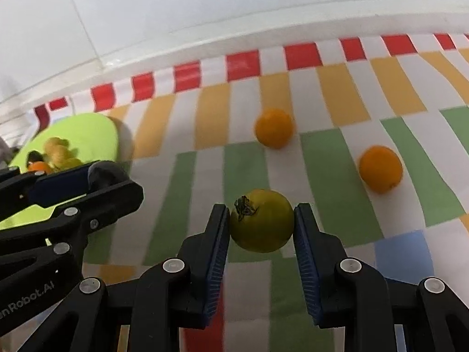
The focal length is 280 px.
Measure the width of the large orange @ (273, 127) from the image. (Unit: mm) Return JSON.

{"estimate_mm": 32}

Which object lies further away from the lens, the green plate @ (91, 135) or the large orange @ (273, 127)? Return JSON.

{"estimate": "green plate"}

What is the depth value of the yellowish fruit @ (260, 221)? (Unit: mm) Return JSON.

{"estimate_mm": 108}

